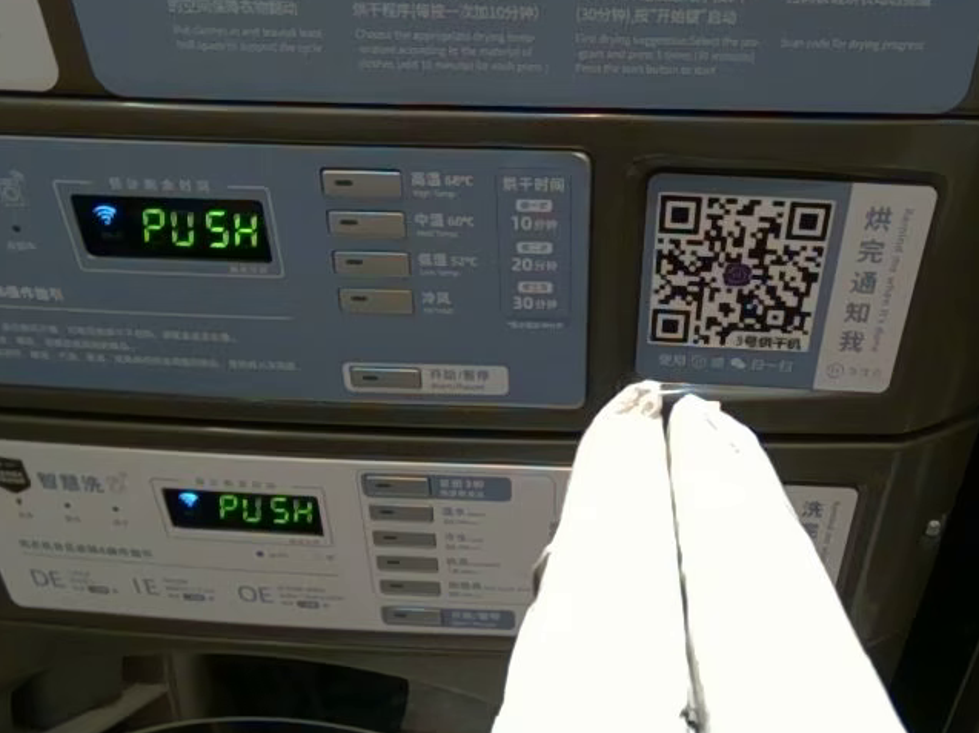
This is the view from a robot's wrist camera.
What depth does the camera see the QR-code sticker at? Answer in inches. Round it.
14

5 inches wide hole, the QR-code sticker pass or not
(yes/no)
Yes.

